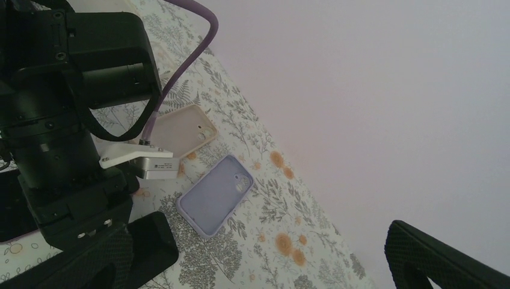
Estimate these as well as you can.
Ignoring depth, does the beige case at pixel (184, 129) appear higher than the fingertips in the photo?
yep
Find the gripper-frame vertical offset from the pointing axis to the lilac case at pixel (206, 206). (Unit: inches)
down by 7.3 inches
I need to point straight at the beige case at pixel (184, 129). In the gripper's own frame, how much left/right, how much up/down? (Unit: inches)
left by 5.3 inches and down by 3.7 inches
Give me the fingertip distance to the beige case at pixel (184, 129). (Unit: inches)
14.9 inches
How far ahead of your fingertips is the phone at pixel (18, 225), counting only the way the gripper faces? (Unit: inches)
4.6 inches
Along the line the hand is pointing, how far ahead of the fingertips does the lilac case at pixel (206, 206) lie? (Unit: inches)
9.9 inches
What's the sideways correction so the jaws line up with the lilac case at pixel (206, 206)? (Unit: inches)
left by 3.4 inches
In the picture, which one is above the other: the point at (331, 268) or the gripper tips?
the gripper tips
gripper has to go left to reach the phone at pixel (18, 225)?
yep
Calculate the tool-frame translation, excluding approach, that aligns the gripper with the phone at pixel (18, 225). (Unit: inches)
left by 9.5 inches and down by 4.2 inches
